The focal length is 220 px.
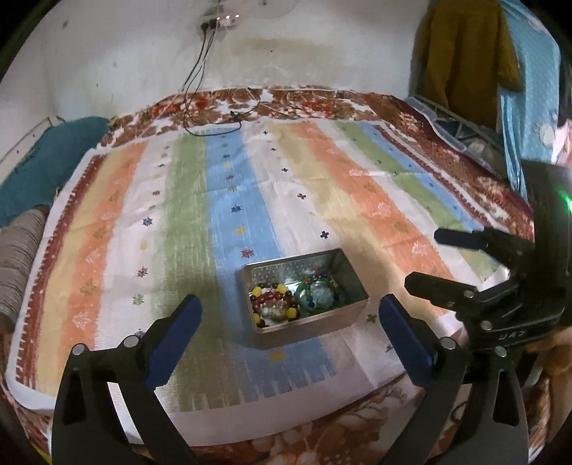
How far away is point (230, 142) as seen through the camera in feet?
2.018

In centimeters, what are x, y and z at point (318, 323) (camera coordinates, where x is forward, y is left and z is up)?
(23.6, -3.3, -9.9)

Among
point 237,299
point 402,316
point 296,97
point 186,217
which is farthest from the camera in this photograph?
point 296,97

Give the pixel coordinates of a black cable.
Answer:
(212, 135)

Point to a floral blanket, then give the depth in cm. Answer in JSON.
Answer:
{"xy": [322, 104], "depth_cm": 88.0}

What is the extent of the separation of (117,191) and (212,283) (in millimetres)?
404

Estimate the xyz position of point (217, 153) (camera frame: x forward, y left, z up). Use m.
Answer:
(0.568, 0.205, 0.233)

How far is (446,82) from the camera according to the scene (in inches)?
30.47

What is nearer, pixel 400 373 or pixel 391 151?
pixel 400 373

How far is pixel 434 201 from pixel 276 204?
0.446 meters

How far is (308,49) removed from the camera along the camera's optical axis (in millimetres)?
778

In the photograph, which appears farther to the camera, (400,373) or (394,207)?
(394,207)

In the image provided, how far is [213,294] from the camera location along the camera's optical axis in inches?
11.67

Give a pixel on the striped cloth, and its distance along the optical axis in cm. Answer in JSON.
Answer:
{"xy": [232, 200], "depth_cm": 44.2}

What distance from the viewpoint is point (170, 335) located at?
0.251 ft

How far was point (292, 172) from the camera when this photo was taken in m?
0.526

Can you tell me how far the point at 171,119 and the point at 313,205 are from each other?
725 millimetres

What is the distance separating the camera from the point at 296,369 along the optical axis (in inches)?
9.17

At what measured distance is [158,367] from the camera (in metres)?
0.062

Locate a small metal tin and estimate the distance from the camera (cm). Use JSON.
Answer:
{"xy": [352, 313], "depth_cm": 24.9}

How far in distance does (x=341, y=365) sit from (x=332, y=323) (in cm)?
5.8
